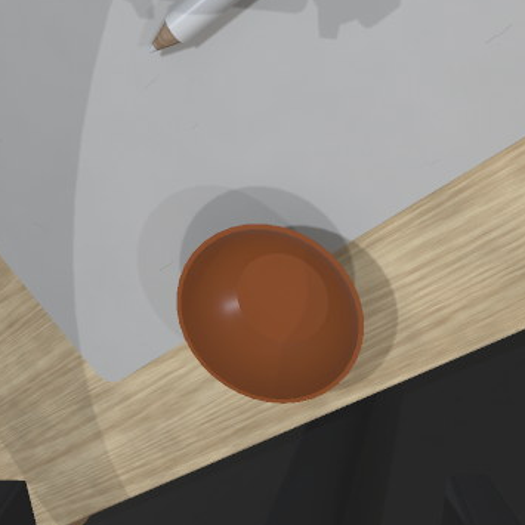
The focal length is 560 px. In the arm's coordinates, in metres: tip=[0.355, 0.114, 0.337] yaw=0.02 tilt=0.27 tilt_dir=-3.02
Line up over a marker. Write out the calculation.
Marker: pixel (207, 3)
Spot straight below the gripper: (390, 205)
Gap right in the image ≈ -0.099 m
Gap up in the image ≈ 0.101 m
Image right, in the arm's axes = (cos(yaw), sin(yaw)) = (cos(0.02), sin(0.02)) = (1.000, 0.020)
Image up, in the arm's axes = (-sin(yaw), cos(yaw)) = (-0.020, 1.000)
Move = gap right × image right + gap up × image up = -0.099 × (1.000, 0.020) + 0.101 × (-0.020, 1.000) = (-0.101, 0.099) m
Goal = tip + move = (0.355, 0.114) + (-0.101, 0.099) = (0.254, 0.213) m
Length of the move = √((-0.101)² + 0.099²) = 0.141 m
Lined up before the move (within 0.02 m)? 0.141 ≥ 0.02, so no
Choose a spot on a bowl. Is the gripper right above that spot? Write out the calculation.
Bowl: pixel (269, 314)
Spot straight below the gripper: (390, 205)
Gap right in the image ≈ -0.074 m
Gap up in the image ≈ -0.076 m
Image right, in the arm's axes = (cos(yaw), sin(yaw)) = (cos(0.02), sin(0.02)) = (1.000, 0.020)
Image up, in the arm's axes = (-sin(yaw), cos(yaw)) = (-0.020, 1.000)
Move = gap right × image right + gap up × image up = -0.074 × (1.000, 0.020) + (-0.076) × (-0.020, 1.000) = (-0.072, -0.077) m
Goal = tip + move = (0.355, 0.114) + (-0.072, -0.077) = (0.283, 0.037) m
Length of the move = √((-0.072)² + (-0.077)²) = 0.105 m
Lined up (within 0.02 m)? 0.105 ≥ 0.02, so no
